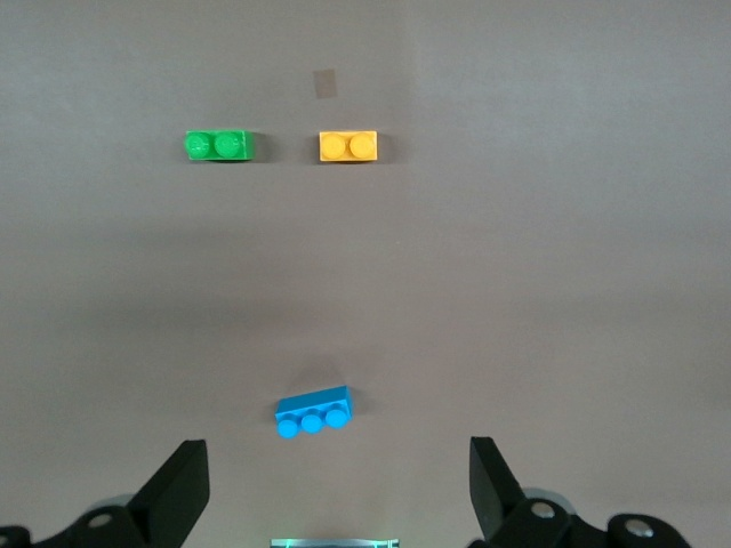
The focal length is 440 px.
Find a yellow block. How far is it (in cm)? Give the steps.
Pixel: (338, 145)
Endpoints: (320, 147), (376, 145)
Size in the image = √((376 − 320)² + (147 − 145)²) = 56 px
True size ≈ 6.0 cm
Distance = focal length × true size / size in the image = 440 × 6.0 / 56 = 47.1 cm
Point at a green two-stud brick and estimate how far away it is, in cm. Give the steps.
Pixel: (203, 143)
Endpoints: (185, 144), (254, 144)
Size in the image = 254 − 185 = 69 px
True size ≈ 7.2 cm
Distance = focal length × true size / size in the image = 440 × 7.2 / 69 = 45.9 cm
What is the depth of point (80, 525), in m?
0.100
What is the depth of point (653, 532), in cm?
9.2
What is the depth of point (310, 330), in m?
0.576
